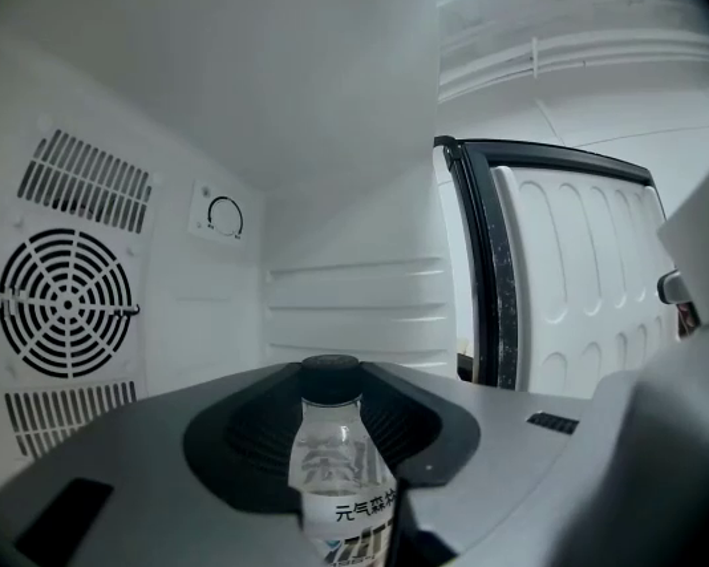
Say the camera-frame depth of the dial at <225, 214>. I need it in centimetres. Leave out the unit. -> 17.1
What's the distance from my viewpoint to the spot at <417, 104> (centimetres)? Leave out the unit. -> 11.3
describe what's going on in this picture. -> the camera is inside a white, fridge-like compartment with vents on the left wall and an open door on the right. in front, a grey and black gripper has a clear bottle with a dark cap and chinese writing on it.
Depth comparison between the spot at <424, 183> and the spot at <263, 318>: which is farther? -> spot at <263, 318>
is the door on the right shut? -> no, it's swung wide open.
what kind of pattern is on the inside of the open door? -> it has rows of tall rounded panels molded into the white surface.
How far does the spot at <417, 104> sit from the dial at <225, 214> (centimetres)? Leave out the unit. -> 20.0
